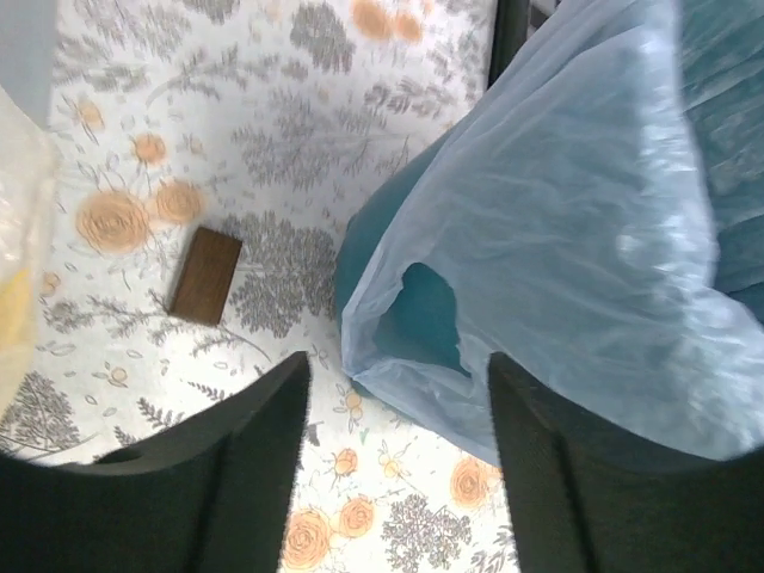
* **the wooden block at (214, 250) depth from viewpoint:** 32.9 cm
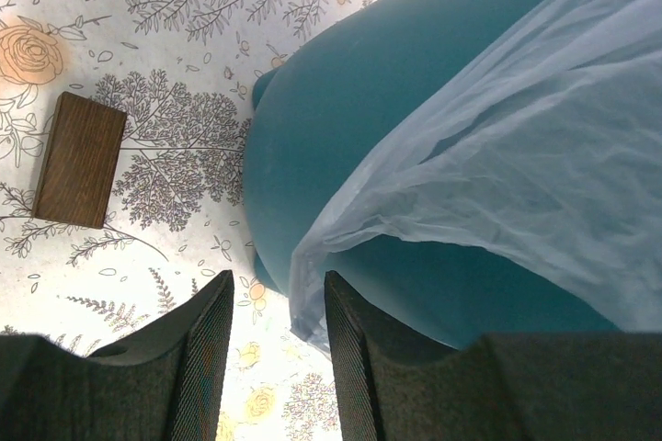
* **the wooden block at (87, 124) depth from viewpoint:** 18.5 cm
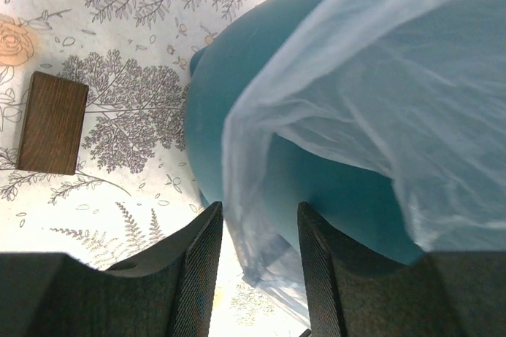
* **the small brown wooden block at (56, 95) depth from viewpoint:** 19.1 cm
